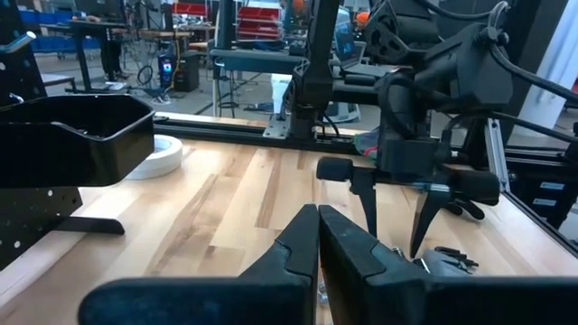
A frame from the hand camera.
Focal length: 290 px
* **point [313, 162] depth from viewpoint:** 58 cm
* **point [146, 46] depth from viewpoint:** 440 cm
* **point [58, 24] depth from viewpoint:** 358 cm
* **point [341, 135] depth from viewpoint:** 67 cm
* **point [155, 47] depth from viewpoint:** 445 cm
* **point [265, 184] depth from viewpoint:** 48 cm
